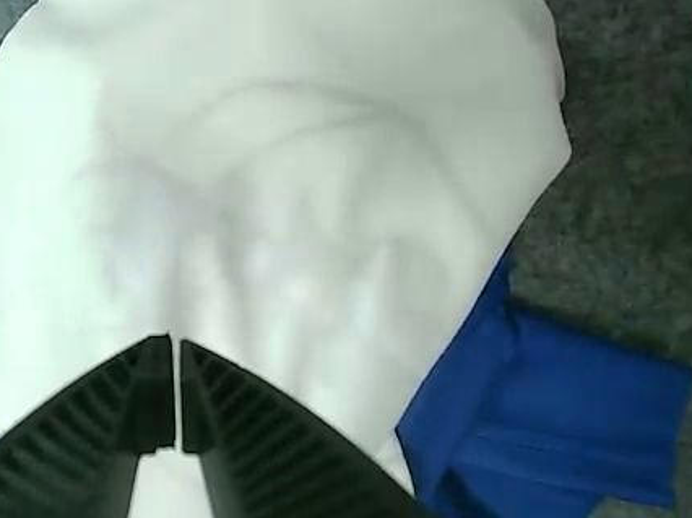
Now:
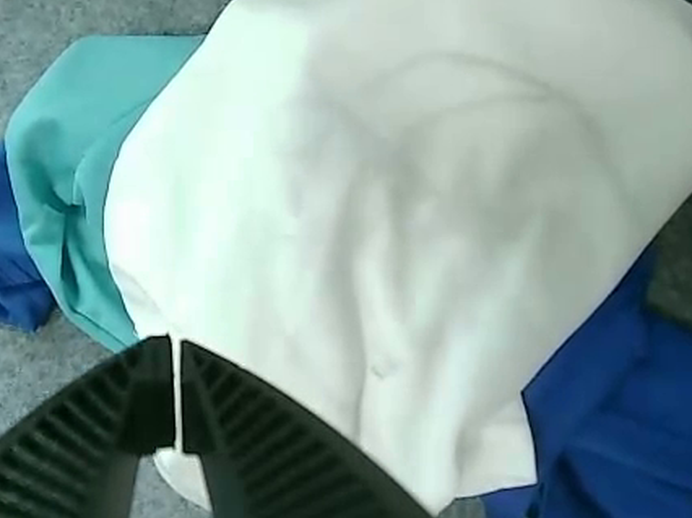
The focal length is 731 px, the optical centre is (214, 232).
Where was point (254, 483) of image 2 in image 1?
on the gripper
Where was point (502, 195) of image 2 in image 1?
[343, 230]
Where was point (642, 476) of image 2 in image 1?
[525, 480]
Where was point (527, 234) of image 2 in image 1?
[375, 268]
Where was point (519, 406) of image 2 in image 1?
[393, 444]
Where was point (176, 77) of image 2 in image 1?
out of view
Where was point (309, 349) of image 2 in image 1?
hidden
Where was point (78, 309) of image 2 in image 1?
out of view
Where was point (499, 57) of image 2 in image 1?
[317, 78]
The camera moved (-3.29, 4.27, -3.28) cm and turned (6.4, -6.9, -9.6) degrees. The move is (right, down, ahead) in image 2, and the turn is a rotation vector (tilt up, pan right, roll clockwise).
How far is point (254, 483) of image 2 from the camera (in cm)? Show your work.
In image 1: it moves with the camera, so can't triangulate
Estimated depth ≈ 9.5 cm
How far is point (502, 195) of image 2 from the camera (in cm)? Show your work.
In image 1: (343, 230)
Lens distortion: small
Corrected for the turn = (343, 230) rotated by (-6.4, 6.9, 9.6) degrees = (429, 343)
Parallax in y = 343 - 195 = 148 px
Pixels from centre = 343 - 232 = 111 px
Depth = (focal length × move down - pixels from centre × move ahead) / parallax = (731 × 4.27 - 111 × (-3.28)) / 148 = (3121.37 - (-364.08)) / 148 = 3485.45 / 148 = 23.6 cm
